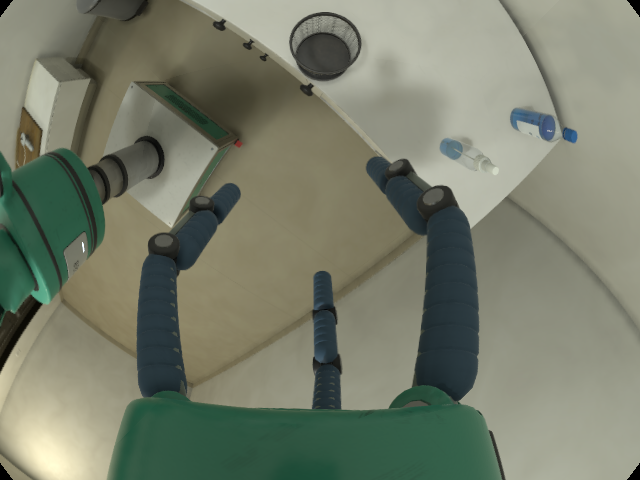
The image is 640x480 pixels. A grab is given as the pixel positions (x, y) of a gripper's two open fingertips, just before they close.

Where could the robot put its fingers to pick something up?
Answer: [[304, 75], [338, 20]]

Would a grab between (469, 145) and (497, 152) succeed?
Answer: No

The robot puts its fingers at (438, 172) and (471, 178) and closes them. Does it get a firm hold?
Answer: No

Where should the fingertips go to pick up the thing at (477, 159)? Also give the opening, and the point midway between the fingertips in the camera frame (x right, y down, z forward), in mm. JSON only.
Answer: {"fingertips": [[476, 176], [485, 149]], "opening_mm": 43, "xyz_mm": [225, -107, 263]}

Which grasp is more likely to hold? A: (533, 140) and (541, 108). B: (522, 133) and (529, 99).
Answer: A

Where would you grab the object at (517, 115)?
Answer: [[535, 143], [539, 106]]

